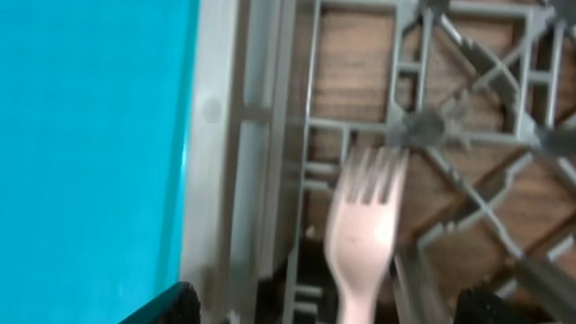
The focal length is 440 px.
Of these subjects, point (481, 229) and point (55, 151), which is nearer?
point (481, 229)

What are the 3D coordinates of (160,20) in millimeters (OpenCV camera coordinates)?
(-60, -67, 208)

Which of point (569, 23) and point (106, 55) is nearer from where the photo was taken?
point (569, 23)

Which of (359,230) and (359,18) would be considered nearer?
(359,230)

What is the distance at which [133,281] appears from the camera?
0.723ft

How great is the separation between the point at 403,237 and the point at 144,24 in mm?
157

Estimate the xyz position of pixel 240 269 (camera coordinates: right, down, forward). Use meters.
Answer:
(-0.013, 0.030, 0.125)

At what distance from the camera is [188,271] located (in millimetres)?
106

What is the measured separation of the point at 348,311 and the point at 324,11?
129 mm

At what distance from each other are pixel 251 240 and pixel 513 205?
4.83 inches

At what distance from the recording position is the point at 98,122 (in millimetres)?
218

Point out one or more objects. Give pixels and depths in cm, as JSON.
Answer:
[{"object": "white fork", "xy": [358, 243], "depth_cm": 13.8}]

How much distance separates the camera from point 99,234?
22.2 cm

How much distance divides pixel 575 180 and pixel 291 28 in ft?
0.414

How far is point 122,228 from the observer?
0.720 ft

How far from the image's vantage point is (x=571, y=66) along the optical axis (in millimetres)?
173

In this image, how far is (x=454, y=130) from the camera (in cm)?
9.9

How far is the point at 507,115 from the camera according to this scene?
17.7 centimetres
